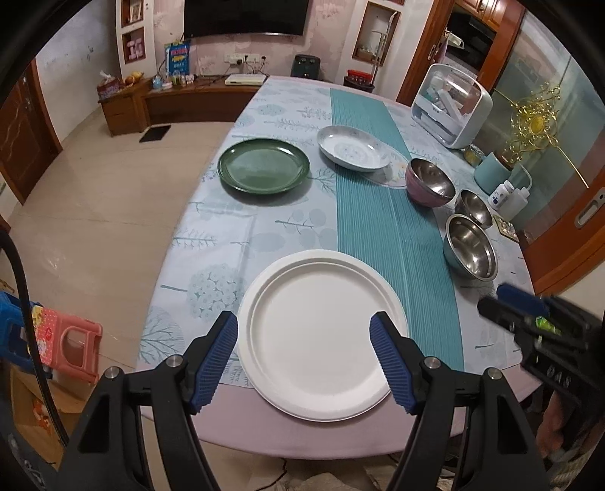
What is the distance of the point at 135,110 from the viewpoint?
1405 mm

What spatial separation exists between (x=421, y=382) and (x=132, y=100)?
2.46 meters

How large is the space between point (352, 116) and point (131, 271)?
4.147ft

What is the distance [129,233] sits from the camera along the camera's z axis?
1115mm

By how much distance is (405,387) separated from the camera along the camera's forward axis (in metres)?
0.07

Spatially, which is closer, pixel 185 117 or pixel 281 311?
pixel 281 311

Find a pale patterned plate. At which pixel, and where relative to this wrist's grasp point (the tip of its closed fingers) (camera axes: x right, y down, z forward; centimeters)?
(352, 147), offset (12.3, -29.4, 37.4)

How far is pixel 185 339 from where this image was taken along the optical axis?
254 mm

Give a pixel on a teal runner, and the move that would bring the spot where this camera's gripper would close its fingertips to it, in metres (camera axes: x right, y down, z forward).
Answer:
(393, 227), offset (0.170, -0.088, 0.273)

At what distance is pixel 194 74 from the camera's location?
1.58m

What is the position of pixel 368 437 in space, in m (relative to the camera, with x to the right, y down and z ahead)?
(0.085, 0.232, 0.221)

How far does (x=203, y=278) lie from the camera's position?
0.984 feet

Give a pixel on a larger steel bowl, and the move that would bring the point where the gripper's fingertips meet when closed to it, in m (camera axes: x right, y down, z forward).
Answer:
[470,252], offset (0.359, -0.042, 0.269)

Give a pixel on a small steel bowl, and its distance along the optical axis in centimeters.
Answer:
[473,208], 43.6 centimeters

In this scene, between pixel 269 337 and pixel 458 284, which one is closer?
pixel 269 337

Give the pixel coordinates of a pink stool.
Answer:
(68, 340)

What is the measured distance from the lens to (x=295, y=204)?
0.39 m

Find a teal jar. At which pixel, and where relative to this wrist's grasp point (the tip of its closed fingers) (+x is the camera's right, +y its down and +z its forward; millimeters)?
[492, 172], offset (602, -299, 382)

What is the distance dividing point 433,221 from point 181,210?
1.30 metres

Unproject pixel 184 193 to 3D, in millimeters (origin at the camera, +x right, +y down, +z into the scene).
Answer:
(-749, -400, 1313)

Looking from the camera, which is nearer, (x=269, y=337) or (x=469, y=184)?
(x=269, y=337)

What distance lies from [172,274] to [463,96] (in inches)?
38.16

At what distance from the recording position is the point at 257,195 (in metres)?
0.39
